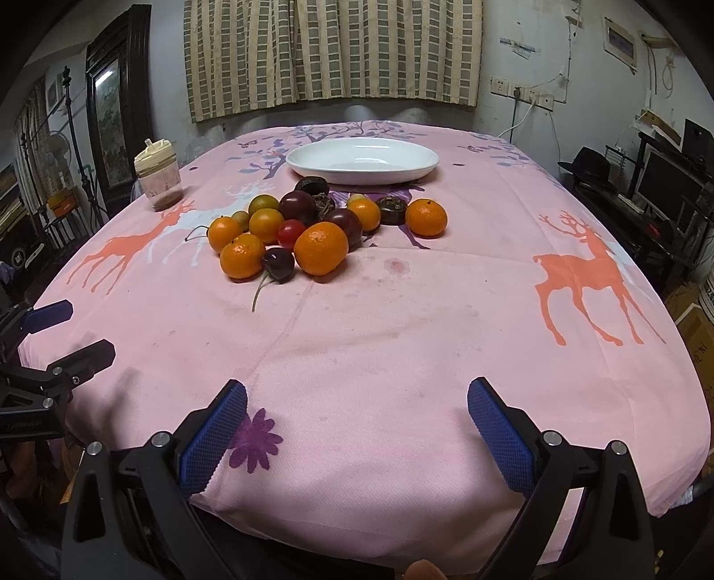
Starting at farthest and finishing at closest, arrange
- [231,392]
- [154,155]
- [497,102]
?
1. [497,102]
2. [154,155]
3. [231,392]

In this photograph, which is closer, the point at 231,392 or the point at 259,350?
the point at 231,392

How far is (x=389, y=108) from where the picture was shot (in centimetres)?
102.7

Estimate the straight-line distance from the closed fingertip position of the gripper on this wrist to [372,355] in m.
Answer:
0.03

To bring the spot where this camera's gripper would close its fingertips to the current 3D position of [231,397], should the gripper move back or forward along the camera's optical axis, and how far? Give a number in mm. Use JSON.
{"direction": "back", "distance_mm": 34}

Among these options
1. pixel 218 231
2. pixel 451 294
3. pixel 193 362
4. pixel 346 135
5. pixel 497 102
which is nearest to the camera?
pixel 193 362

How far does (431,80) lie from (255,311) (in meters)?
1.14

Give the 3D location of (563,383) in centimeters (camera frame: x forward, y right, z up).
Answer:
(14.0, 13.6, -5.3)

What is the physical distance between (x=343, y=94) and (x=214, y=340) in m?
1.19

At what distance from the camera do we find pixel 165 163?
0.34 m

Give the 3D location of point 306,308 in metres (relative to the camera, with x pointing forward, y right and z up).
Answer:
(0.199, -0.038, -0.003)

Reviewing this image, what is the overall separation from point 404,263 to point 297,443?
0.556 feet

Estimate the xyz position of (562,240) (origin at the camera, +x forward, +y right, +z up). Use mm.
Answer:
(265, 252, 79)

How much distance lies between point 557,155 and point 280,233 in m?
1.47

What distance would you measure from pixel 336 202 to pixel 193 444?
324mm

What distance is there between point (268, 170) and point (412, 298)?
0.41 meters

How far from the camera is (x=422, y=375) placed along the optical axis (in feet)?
0.48

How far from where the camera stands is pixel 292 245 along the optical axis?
9.78 inches

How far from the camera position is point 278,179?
0.41 m

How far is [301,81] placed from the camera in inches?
35.44

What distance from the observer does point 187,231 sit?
12.04 inches

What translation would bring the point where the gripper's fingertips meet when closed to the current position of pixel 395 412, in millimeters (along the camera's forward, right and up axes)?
(1, 17, -18)

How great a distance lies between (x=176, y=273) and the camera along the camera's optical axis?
0.787ft

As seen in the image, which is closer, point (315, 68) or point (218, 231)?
point (218, 231)

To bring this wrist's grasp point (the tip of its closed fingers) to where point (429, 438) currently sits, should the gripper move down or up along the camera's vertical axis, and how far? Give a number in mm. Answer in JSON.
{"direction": "down", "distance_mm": 29}

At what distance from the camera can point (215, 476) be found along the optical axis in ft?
0.33

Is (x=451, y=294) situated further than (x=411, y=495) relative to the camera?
Yes
